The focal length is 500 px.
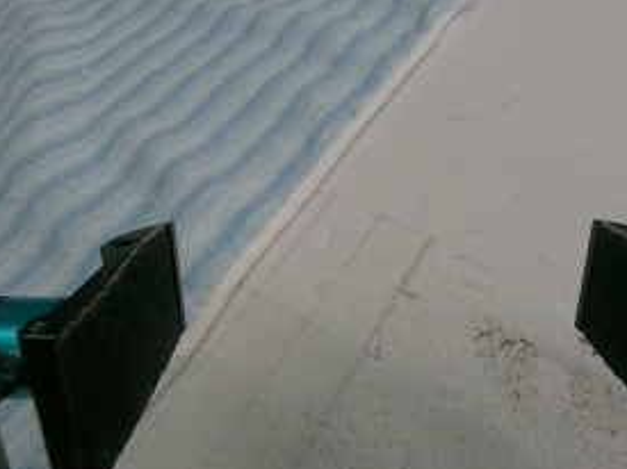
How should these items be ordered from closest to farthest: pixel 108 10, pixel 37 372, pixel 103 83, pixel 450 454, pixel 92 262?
1. pixel 37 372
2. pixel 450 454
3. pixel 92 262
4. pixel 103 83
5. pixel 108 10

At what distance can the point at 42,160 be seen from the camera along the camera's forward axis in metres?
0.206

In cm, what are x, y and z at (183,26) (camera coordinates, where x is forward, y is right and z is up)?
(26.7, -7.0, 11.2)

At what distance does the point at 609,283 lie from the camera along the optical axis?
0.292 feet

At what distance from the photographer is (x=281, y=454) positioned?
128mm

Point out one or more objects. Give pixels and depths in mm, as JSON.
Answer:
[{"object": "bare mat", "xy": [550, 128], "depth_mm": 196}]

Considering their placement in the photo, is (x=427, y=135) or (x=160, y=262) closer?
(x=160, y=262)

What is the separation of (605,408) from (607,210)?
7.2 centimetres

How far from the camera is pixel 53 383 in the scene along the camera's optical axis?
0.211 ft

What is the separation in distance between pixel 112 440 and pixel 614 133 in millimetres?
202

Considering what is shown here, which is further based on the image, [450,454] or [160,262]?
[450,454]

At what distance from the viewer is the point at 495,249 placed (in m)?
0.162

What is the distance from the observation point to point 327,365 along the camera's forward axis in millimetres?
142

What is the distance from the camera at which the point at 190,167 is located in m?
0.197

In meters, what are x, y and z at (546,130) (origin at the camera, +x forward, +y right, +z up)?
(0.196, 0.094, 0.042)

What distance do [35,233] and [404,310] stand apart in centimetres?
13.4

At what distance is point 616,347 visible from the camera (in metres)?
0.088

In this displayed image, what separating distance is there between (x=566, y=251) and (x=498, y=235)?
0.072 ft
